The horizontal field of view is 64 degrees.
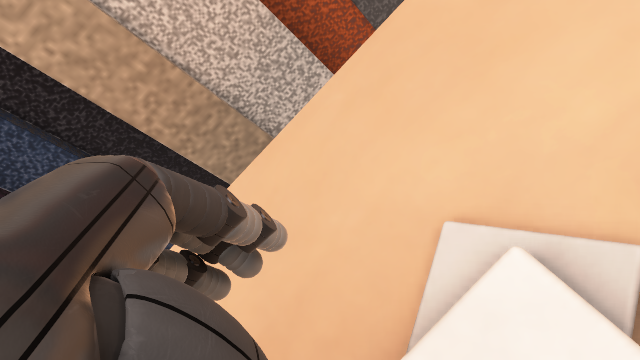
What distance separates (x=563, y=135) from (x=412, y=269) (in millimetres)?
112

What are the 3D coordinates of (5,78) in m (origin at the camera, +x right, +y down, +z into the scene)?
(-0.294, -0.095, 0.478)

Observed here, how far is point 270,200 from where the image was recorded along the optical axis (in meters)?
0.404

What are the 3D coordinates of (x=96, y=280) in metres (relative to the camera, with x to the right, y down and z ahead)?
(-0.033, 0.015, 0.076)

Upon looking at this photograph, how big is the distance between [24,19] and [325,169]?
0.247 meters

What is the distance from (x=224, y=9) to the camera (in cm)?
44.0

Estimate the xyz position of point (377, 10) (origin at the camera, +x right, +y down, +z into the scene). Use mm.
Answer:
(63, -187, 564)

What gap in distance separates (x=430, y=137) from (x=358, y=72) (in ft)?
0.335

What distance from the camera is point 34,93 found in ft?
1.628

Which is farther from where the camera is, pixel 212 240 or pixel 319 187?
pixel 319 187

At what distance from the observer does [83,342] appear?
63 mm

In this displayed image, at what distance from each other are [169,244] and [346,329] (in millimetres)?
401

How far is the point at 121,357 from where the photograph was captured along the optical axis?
6.9 cm

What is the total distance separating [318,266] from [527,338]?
0.503ft

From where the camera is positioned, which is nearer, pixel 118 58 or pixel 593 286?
pixel 593 286

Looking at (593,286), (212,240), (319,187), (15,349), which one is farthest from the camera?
(319,187)

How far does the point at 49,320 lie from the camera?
0.198 feet

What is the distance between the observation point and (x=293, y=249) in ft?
1.197

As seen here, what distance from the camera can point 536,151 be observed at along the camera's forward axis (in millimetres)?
285

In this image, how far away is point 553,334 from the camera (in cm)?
21.4

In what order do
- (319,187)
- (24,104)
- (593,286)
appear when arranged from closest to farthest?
(593,286), (319,187), (24,104)

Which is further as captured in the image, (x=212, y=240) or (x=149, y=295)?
(x=212, y=240)

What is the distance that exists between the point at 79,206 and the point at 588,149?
0.847ft
